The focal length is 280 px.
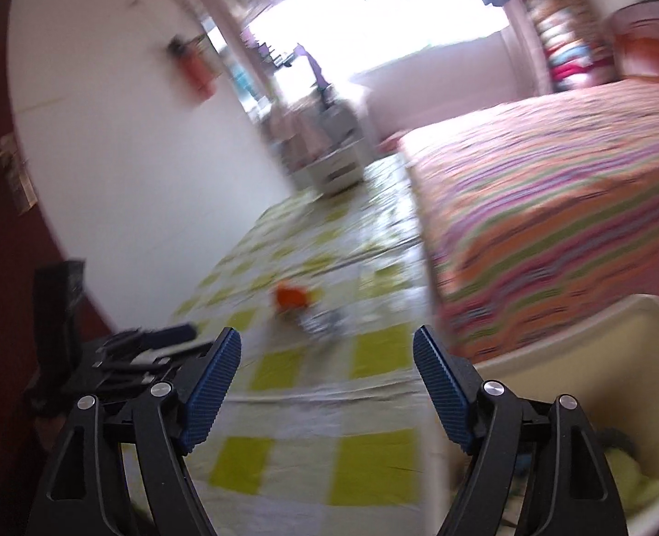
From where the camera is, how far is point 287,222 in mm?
787

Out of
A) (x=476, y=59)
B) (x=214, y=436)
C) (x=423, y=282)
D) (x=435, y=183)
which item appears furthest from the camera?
(x=476, y=59)

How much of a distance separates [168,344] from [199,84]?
138.0cm

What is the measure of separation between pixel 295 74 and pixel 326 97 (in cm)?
38.4

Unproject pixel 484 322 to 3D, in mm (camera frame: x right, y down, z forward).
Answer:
(182, 65, 295)

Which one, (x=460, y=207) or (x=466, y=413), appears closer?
(x=466, y=413)

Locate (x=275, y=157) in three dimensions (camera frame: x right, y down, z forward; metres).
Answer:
(-0.358, -0.725, 1.752)

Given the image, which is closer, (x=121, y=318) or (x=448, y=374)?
(x=448, y=374)

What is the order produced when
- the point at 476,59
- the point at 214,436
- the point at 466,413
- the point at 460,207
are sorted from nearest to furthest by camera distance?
the point at 466,413 → the point at 214,436 → the point at 460,207 → the point at 476,59

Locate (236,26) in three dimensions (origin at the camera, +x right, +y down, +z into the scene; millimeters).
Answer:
(-637, -1659, 1343)

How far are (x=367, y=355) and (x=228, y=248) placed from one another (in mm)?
1008

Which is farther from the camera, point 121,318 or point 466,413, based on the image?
point 121,318

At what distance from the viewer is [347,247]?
0.46 m

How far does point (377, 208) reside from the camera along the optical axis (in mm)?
557

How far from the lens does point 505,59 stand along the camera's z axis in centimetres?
176.0

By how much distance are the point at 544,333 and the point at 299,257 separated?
16.68 inches

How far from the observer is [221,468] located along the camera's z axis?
17.8 cm

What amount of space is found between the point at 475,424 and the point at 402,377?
14.2 cm

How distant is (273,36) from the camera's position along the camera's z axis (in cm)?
144.8

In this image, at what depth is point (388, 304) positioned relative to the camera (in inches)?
11.28

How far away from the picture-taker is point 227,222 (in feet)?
3.81

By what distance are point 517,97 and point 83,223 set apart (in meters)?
3.23

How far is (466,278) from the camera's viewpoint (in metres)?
0.31
